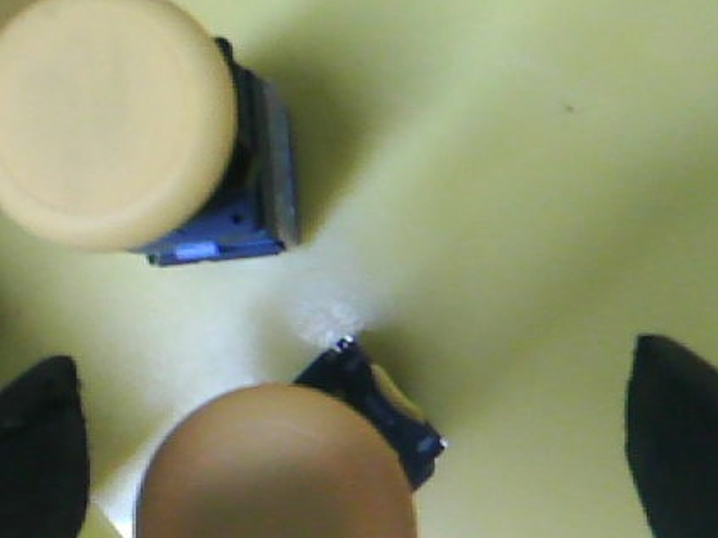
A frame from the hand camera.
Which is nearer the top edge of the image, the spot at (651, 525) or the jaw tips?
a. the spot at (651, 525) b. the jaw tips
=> b. the jaw tips
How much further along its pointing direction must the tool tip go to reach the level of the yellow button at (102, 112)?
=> 0.5 in
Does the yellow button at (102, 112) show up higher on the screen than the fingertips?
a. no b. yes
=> b. yes
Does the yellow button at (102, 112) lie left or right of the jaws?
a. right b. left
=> b. left
